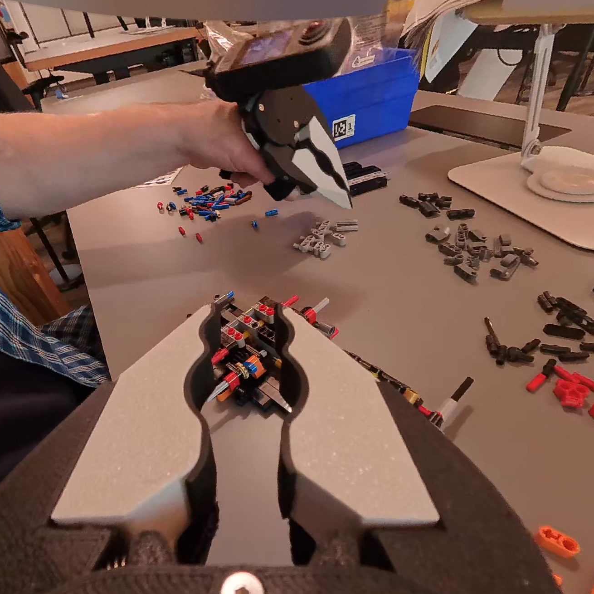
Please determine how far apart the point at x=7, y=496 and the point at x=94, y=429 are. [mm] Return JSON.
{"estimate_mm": 19}
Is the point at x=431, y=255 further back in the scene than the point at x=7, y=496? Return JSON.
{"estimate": true}
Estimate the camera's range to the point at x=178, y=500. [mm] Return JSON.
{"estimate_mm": 61}
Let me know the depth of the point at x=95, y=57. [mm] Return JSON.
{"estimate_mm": 1615}
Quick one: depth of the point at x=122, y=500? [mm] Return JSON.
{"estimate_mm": 57}
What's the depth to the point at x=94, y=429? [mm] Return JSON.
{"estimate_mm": 71}
